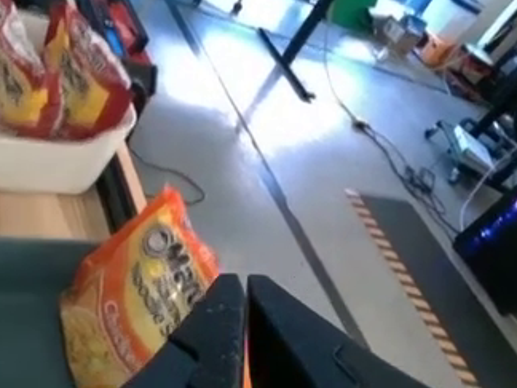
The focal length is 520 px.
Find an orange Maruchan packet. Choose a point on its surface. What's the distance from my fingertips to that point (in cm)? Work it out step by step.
Where the fingertips would meet: pixel (254, 296), depth ~ 10.9 cm
Orange Maruchan packet: pixel (146, 277), depth ~ 30.1 cm
Ahead = object depth - fingertip depth = 30.1 - 10.9 = 19.2 cm
Right of the fingertips ~ -4.5 cm
Down from the fingertips ~ 2.2 cm
Straight-line distance = sqrt(ahead**2 + right**2 + down**2) = sqrt(19.2**2 + (-4.5)**2 + 2.2**2) = 19.8 cm
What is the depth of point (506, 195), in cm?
258.4
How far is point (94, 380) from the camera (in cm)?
30.0
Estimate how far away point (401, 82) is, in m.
4.159
